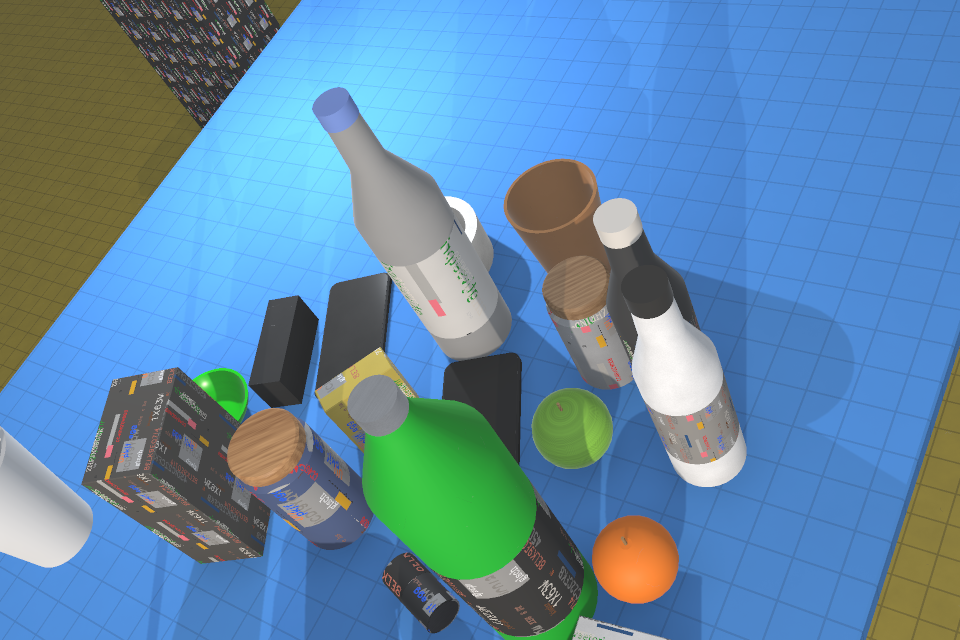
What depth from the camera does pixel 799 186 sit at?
2.984 ft

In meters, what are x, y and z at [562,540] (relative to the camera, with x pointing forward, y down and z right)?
(0.687, 0.154, 0.058)

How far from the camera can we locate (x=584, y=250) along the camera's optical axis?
873mm

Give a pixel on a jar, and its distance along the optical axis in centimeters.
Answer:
[587, 321], 77.5 centimeters

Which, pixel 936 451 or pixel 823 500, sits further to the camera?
pixel 936 451

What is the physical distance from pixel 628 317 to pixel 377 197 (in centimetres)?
21.8

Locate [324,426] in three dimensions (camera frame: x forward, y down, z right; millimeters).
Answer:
(947, 102, -149)

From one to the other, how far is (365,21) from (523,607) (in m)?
0.901

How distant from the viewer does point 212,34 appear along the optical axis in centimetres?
207.5

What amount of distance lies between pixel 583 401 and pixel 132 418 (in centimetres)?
36.5

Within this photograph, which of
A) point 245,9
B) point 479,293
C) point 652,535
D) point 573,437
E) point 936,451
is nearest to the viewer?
point 652,535

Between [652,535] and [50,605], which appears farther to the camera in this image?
[50,605]

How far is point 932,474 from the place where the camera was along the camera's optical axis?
160.7 cm

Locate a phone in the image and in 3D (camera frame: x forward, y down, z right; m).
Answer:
[354,324], at (0.999, 0.005, -0.127)

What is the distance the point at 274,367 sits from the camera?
954 millimetres

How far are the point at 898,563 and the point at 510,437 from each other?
97.7cm

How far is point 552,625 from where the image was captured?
27.90 inches

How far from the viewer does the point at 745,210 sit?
91.6 cm

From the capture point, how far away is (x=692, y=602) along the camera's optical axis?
727mm
